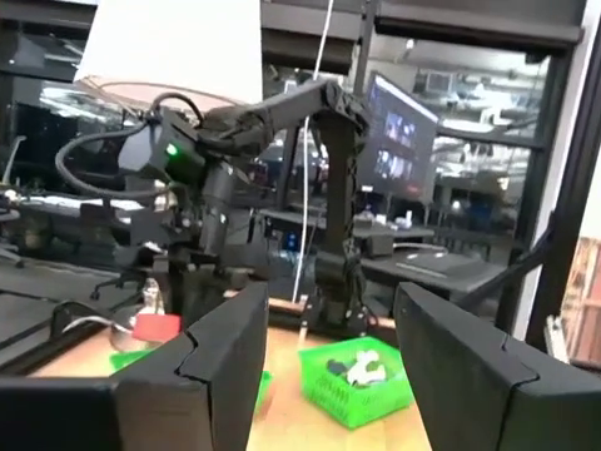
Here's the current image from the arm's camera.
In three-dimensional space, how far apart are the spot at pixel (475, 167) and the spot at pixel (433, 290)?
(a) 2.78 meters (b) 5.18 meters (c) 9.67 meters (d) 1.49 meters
(a) 2.78 meters
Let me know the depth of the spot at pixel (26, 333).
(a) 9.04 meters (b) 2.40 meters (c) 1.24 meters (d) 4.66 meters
(b) 2.40 meters
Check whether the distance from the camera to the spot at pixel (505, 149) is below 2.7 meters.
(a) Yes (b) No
(b) No
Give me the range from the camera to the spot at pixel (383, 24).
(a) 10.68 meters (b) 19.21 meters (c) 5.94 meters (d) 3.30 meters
(d) 3.30 meters
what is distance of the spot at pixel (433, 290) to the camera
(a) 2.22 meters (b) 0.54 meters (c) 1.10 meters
(c) 1.10 meters
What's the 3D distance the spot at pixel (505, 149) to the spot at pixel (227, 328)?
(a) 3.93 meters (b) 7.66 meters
(a) 3.93 meters
